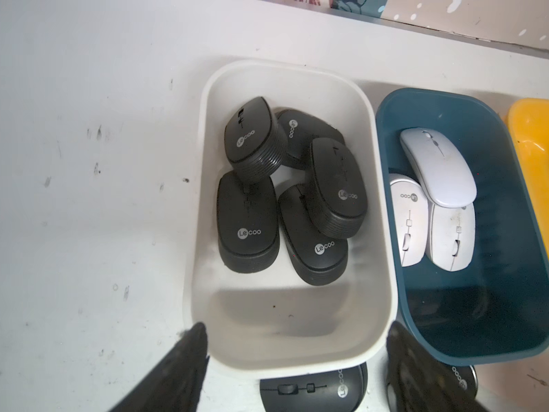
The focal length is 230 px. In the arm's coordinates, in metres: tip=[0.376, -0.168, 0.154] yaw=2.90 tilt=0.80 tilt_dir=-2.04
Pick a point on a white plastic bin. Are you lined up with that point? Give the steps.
White plastic bin: at (288, 320)
Spot straight below the gripper: (264, 302)
Offset right in the image: about 0.023 m
Offset up in the image: about -0.016 m
Image right, in the arm's axes = (cos(yaw), sin(yaw)) = (cos(2.90), sin(2.90)) = (-0.971, 0.239)
Image up, in the arm's axes = (-sin(yaw), cos(yaw)) = (-0.239, -0.971)
Move = offset right * image right + offset up * image up = 0.023 * (-0.971, 0.239) + (-0.016) * (-0.239, -0.971) = (-0.019, 0.021) m
New position = tip + move = (0.376, -0.168) + (-0.019, 0.021) = (0.357, -0.147) m
Length of the move = sqrt((-0.019)^2 + 0.021^2) = 0.028 m
Lined up (within 0.02 m)? 0.028 >= 0.02, so no
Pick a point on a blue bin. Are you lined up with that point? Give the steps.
Blue bin: at (485, 313)
Spot straight below the gripper: (264, 302)
Offset right in the image: about 0.242 m
Offset up in the image: about -0.016 m
Image right, in the arm's axes = (cos(yaw), sin(yaw)) = (cos(2.90), sin(2.90)) = (-0.971, 0.239)
Image up, in the arm's axes = (-sin(yaw), cos(yaw)) = (-0.239, -0.971)
Move = offset right * image right + offset up * image up = 0.242 * (-0.971, 0.239) + (-0.016) * (-0.239, -0.971) = (-0.231, 0.073) m
New position = tip + move = (0.376, -0.168) + (-0.231, 0.073) = (0.145, -0.095) m
Length of the move = sqrt((-0.231)^2 + 0.073^2) = 0.242 m
Lined up (within 0.02 m)? 0.242 >= 0.02, so no
